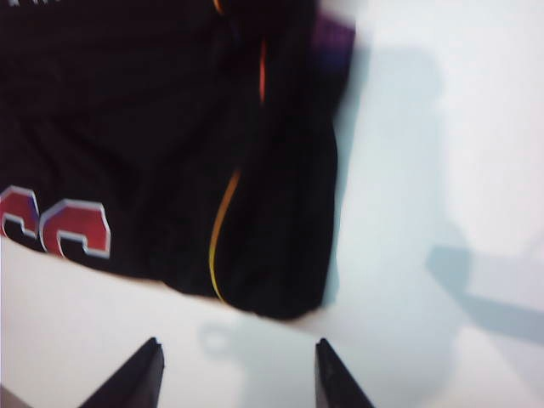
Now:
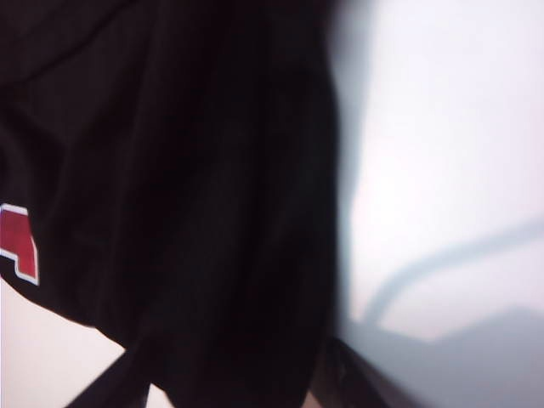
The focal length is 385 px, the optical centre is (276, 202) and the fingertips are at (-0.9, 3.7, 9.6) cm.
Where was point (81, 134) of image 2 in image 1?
[155, 154]
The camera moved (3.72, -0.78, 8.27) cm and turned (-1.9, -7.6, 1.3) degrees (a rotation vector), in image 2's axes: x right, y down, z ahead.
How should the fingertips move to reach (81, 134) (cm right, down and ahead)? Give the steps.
Same point in image 1: (155, 154)
Lens distortion: small
Without the rotation = (155, 154) rotated by (1.9, 7.6, -1.3) degrees = (208, 145)
Shift in x = 208 − 81 = 127 px
Pixels from centre = 208 − 276 = -68 px
Depth = (focal length × move right − pixels from centre × move ahead) / shift = (385 × 3.72 − (-68) × 8.27) / 127 = (1432.2 − (-562.36)) / 127 = 1994.56 / 127 = 15.7 cm
Right of the camera = (x − centre x) × depth / focal length = (81 − 276) × 15.7 / 385 = -8.0 cm
Down from the camera = (y − centre y) × depth / focal length = (134 − 202) × 15.7 / 385 = -2.8 cm
Offset = (right, down, depth) − fingertips = (-8.0, -2.8, 15.7) − (-0.9, 3.7, 9.6) = (-7.1, -6.5, 6.1) cm
Would the fingertips close on that exact spot? no
